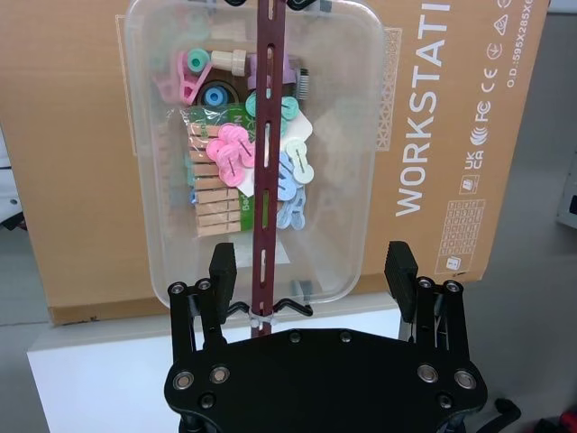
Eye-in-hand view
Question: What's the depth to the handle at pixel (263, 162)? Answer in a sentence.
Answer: Measured from the camera, the handle at pixel (263, 162) is 26.6cm away.

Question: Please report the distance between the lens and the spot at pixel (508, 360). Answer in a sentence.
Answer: The spot at pixel (508, 360) appears at a camera distance of 147.8cm.

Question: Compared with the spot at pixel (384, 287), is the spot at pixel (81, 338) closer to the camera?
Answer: yes

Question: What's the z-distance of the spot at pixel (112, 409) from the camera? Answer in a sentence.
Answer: In this image, the depth of the spot at pixel (112, 409) is roughly 49.0cm.

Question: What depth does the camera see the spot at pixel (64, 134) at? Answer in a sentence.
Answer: From the lens, the spot at pixel (64, 134) is about 39.2cm away.

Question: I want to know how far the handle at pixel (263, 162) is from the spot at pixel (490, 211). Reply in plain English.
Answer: Straight-line distance, the handle at pixel (263, 162) to the spot at pixel (490, 211): 43.0cm.

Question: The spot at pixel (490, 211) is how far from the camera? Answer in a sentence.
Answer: Along the camera's viewing axis, the spot at pixel (490, 211) is 53.9cm out.

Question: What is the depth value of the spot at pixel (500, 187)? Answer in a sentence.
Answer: The camera is separated from the spot at pixel (500, 187) by 52.7cm.

